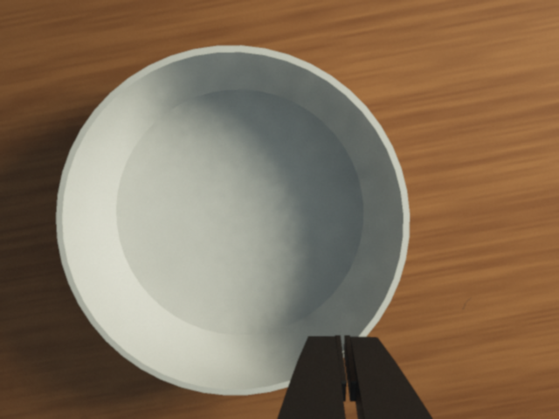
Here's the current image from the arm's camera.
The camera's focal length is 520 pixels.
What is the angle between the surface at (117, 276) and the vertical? 26 degrees
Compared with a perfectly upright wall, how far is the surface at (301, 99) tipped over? 31 degrees
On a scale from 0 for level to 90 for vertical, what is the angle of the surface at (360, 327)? 86 degrees
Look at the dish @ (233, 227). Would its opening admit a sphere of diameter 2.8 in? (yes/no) yes
